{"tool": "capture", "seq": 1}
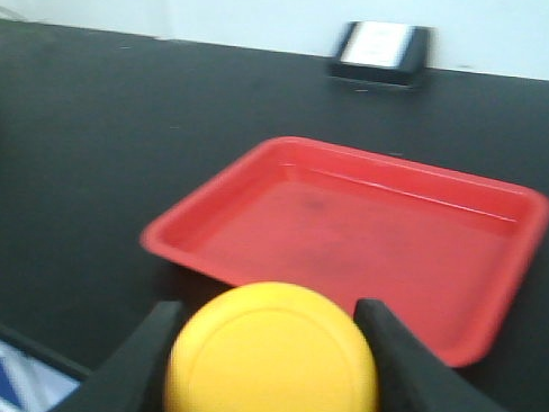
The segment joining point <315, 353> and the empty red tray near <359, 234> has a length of 476 millimetres.
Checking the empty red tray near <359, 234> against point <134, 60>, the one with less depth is the empty red tray near <359, 234>.
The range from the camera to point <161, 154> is 762 millimetres.
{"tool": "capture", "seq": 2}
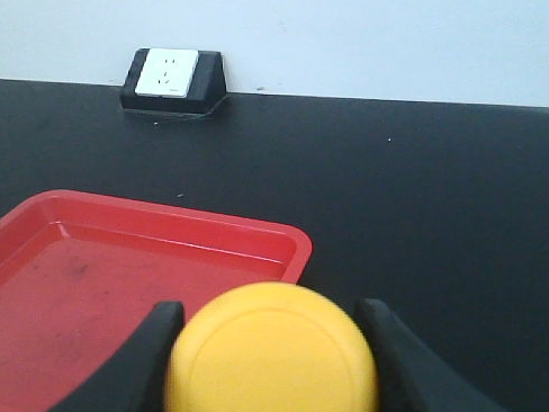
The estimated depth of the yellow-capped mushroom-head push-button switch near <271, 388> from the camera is 86 millimetres.
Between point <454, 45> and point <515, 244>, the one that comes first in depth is point <515, 244>.
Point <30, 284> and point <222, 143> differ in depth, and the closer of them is point <30, 284>.
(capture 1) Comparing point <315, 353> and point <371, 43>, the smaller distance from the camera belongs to point <315, 353>.
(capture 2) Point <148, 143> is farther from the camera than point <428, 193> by 154 millimetres.
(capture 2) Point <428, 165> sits 676 millimetres from the camera.
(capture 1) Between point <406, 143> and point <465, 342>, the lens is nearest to point <465, 342>.
